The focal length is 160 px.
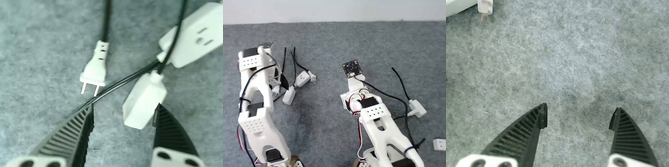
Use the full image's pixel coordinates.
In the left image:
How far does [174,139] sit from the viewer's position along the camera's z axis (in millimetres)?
86

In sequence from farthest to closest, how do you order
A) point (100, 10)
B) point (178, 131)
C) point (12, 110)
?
point (12, 110) → point (100, 10) → point (178, 131)

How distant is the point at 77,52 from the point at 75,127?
0.07 metres

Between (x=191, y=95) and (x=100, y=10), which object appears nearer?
(x=100, y=10)

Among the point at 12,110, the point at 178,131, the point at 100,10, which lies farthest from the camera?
the point at 12,110

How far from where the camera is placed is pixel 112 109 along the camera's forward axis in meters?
0.18

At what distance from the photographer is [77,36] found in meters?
0.14

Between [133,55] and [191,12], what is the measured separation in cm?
6.0

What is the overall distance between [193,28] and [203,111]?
108 millimetres

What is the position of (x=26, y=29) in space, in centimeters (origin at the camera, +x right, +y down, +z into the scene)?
(-7.1, -4.6, 13.1)

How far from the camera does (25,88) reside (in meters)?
0.16

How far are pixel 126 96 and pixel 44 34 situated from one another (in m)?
0.10

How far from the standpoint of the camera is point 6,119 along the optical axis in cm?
17.2

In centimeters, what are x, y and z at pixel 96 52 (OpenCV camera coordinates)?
(-1.3, -2.7, 13.7)

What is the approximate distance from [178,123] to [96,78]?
79 millimetres

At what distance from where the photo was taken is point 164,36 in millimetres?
140

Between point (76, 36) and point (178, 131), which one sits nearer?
point (178, 131)

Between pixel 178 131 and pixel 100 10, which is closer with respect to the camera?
pixel 178 131

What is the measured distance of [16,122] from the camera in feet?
0.57

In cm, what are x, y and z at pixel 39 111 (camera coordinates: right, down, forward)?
(-7.8, 2.9, 17.0)

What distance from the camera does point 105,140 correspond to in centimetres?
19.8

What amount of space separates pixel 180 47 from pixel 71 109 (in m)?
0.12

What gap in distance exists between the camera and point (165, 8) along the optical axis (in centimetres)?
13.1
